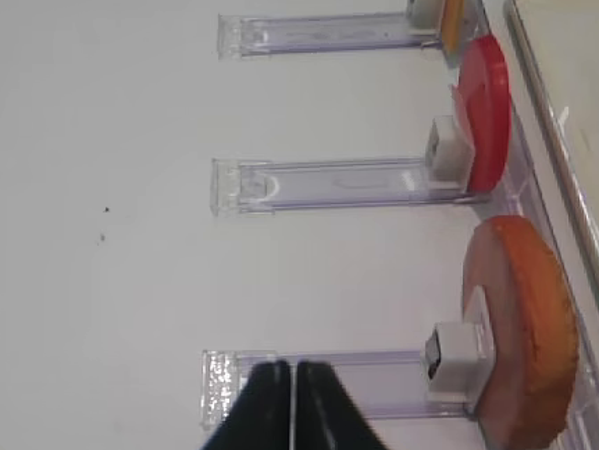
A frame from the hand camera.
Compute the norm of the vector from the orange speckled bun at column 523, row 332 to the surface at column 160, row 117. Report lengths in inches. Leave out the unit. 11.1
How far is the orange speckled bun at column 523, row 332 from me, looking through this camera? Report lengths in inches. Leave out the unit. 10.0
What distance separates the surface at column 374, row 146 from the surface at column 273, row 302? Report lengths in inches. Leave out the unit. 4.8
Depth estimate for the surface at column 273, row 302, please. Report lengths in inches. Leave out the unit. 14.2
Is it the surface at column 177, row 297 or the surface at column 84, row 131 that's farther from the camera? surface at column 84, row 131
